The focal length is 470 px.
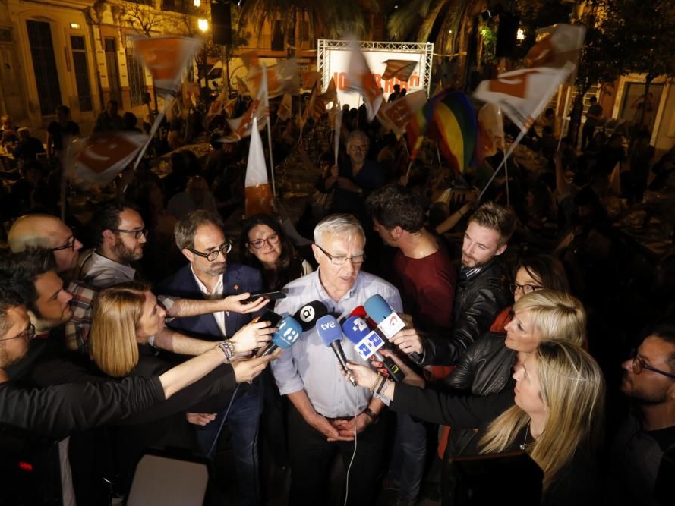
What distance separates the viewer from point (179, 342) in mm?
2529

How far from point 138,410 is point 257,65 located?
446cm

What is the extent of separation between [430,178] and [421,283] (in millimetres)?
3447

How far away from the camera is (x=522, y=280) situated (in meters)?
2.47

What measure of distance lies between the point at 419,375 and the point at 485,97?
2685 millimetres

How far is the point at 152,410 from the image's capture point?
206 centimetres

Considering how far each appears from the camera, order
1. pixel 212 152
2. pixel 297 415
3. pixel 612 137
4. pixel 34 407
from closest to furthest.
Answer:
pixel 34 407 → pixel 297 415 → pixel 212 152 → pixel 612 137

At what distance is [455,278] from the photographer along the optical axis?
288 cm

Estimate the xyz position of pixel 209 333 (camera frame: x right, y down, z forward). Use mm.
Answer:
(-746, 468, 2758)

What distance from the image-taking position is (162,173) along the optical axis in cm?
1068

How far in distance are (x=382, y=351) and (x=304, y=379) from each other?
1.85ft

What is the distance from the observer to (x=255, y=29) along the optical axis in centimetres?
2350

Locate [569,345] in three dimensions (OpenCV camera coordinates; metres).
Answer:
(0.83, 0.33, 1.67)

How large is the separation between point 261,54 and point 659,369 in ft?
121

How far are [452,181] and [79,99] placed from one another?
64.8ft

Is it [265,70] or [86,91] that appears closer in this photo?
[265,70]

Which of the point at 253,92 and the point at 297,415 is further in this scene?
the point at 253,92

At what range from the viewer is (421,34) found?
2073cm

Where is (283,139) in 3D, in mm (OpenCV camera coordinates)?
(-1213, -2572, 10678)

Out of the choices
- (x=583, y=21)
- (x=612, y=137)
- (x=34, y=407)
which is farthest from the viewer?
(x=583, y=21)

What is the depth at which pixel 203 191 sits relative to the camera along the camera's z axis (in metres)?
4.82

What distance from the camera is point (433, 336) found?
2.41 m

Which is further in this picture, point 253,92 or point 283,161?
point 283,161
